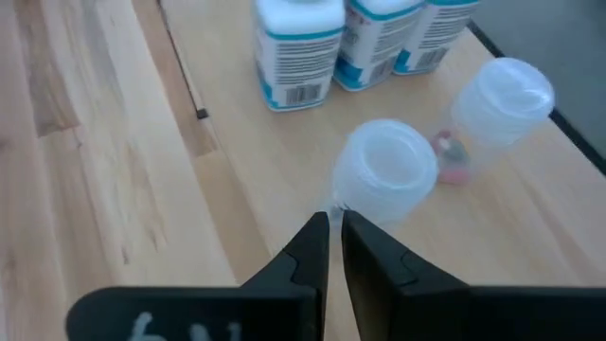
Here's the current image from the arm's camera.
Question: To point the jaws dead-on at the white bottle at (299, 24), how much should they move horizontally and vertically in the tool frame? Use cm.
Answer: 1.3 cm to the left, 6.9 cm up

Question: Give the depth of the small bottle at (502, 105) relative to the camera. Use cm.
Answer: around 11.9 cm

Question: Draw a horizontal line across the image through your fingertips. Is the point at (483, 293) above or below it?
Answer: below

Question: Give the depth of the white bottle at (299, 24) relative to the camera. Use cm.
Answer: around 12.6 cm

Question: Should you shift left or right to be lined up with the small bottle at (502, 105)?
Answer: right

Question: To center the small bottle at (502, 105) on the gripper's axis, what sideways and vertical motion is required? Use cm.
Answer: 6.6 cm to the right, 3.8 cm up

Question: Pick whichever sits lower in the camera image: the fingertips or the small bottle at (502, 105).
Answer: the fingertips

